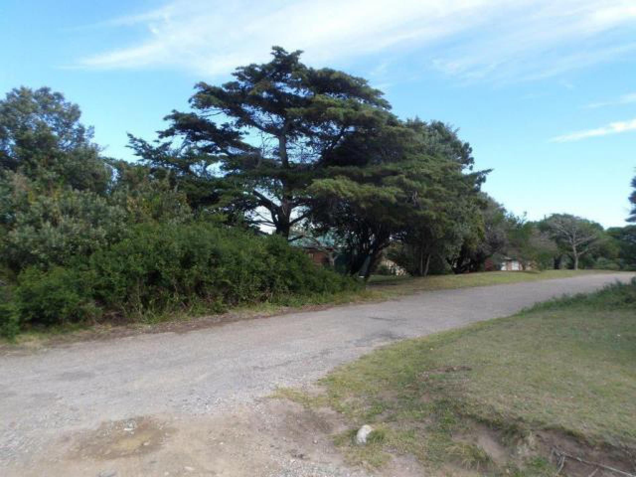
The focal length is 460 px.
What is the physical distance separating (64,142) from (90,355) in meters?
8.12

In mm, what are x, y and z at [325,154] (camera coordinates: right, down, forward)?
(283, -3053, 16641)

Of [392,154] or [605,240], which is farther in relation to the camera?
[605,240]

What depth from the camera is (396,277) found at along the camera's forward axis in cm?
3184

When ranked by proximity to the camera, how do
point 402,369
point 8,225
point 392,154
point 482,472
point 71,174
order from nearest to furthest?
point 482,472 < point 402,369 < point 8,225 < point 71,174 < point 392,154

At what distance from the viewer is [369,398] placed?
494 centimetres

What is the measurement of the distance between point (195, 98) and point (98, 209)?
651cm

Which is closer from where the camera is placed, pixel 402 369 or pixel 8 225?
pixel 402 369

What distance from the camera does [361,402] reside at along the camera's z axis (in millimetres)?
4836

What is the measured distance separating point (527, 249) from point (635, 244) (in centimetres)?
2128

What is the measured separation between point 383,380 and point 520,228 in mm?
30871

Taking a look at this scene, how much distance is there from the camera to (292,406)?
481 centimetres

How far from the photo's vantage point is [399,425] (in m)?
4.23

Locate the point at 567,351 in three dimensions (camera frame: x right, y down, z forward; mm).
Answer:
(3308, 1495, 6066)

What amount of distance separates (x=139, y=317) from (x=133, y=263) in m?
1.14

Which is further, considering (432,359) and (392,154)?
(392,154)

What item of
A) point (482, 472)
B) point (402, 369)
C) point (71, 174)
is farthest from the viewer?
point (71, 174)

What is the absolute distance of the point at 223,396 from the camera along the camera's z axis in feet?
16.8

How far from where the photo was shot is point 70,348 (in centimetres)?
768

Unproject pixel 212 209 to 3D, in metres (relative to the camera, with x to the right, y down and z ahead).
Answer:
(-3.25, -0.90, 14.07)

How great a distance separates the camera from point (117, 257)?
9.50 m

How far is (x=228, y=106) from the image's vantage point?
15930 mm

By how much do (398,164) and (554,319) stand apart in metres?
7.00
